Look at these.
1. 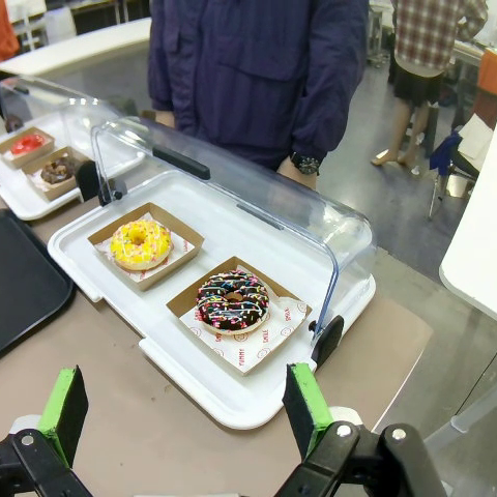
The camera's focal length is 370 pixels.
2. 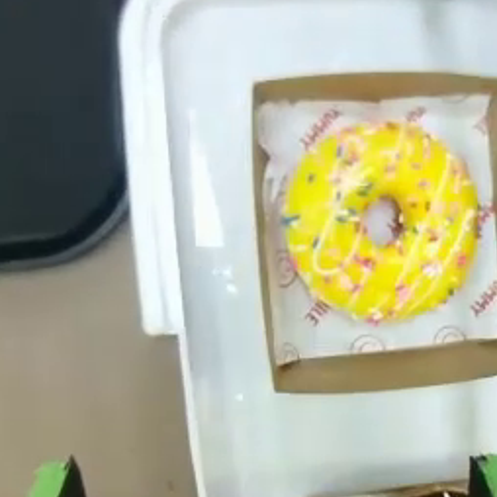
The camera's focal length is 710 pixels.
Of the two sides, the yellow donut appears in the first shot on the left.
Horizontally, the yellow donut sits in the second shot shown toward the right.
